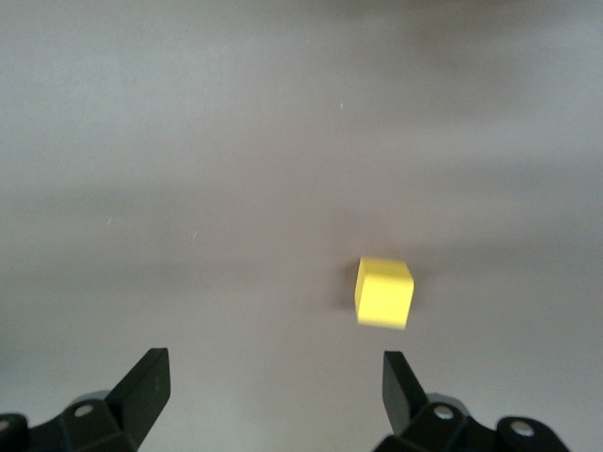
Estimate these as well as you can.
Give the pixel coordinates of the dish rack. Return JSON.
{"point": null}
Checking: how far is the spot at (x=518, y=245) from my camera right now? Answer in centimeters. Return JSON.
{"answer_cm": 39.0}
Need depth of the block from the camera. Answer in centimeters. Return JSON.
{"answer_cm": 36.2}
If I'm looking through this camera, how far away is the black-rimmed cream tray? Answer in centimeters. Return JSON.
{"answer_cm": null}
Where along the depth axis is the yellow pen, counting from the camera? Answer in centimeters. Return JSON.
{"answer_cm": null}
